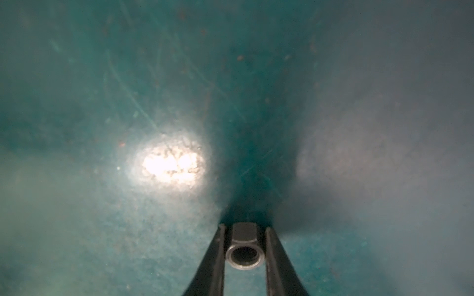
Jaw opening for the dark nut located at (246, 249)? Roughly is fine. Don't use digits.
two centimetres

Tell me how far into the scene the dark nut located at (246, 249) sits, measured from the camera. Roughly is fine. Don't use digits.
nine centimetres

